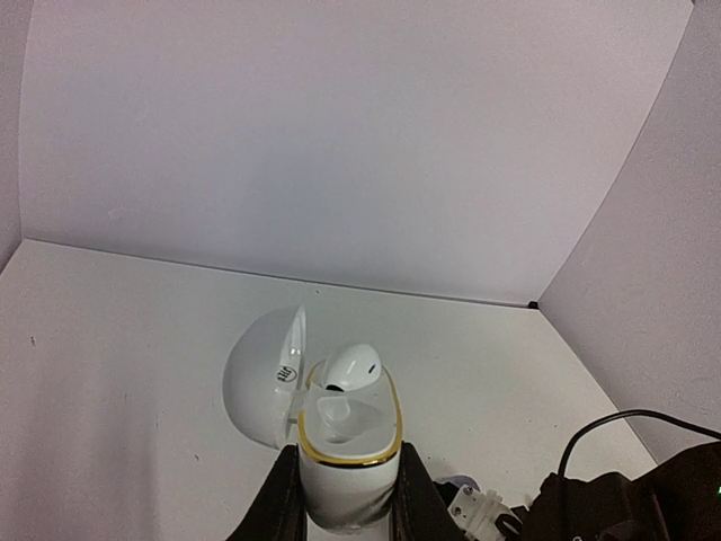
> what is distance of the surface at x=590, y=153 to the camera
around 69.3 centimeters
> Which is nearer to us in this shot, the surface at x=72, y=324 or the surface at x=113, y=503?
the surface at x=113, y=503
> Which has more distance from the camera: the surface at x=341, y=269 or the surface at x=198, y=513?
the surface at x=341, y=269
> What distance is the surface at x=356, y=88 from the camera at?
around 49.7 centimeters
> Depth of the surface at x=223, y=161 from the viewer?
around 50.6 centimeters
> Judging from the image, how far is the surface at x=198, y=513 from the surface at x=356, y=88?
around 53.7 centimeters
